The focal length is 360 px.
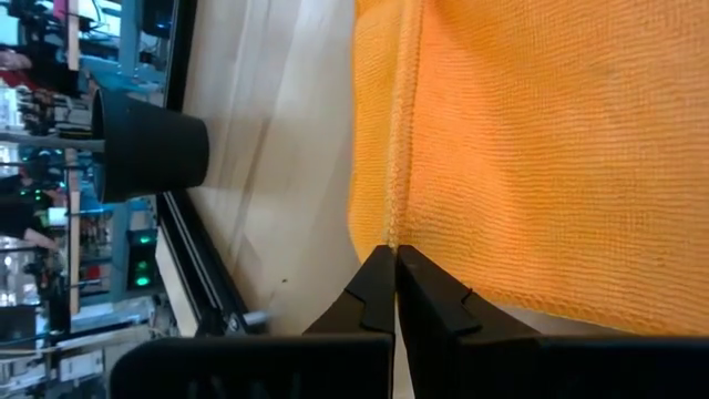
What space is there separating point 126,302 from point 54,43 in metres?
2.36

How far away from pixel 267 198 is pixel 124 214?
3284 millimetres

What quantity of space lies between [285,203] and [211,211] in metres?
0.17

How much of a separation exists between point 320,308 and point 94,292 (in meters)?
3.95

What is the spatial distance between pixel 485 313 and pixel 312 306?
0.20 m

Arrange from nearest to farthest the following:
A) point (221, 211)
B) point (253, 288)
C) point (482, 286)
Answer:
point (482, 286) → point (253, 288) → point (221, 211)

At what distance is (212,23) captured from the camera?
38.9cm

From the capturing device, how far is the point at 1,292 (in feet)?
10.04

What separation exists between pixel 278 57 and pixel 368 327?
0.27 metres

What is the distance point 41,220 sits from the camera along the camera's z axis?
117.59 inches

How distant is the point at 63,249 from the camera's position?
311.3cm

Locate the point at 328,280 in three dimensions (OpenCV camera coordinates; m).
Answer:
(-0.019, 0.051, 0.237)

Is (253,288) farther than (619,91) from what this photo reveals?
Yes

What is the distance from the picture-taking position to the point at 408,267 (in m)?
0.09

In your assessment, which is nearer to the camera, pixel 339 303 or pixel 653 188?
pixel 339 303

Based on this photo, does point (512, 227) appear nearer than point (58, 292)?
Yes

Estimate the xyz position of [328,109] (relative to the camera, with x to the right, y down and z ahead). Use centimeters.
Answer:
(-1.9, -6.1, 23.3)

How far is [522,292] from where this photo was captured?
0.396ft

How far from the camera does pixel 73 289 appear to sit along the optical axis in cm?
314.8

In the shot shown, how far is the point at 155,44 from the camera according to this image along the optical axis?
2.77 m

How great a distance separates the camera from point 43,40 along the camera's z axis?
261.6 cm

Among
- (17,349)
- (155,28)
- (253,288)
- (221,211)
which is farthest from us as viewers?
(17,349)

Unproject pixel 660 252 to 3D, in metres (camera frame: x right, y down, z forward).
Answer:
(0.086, 0.014, 0.101)
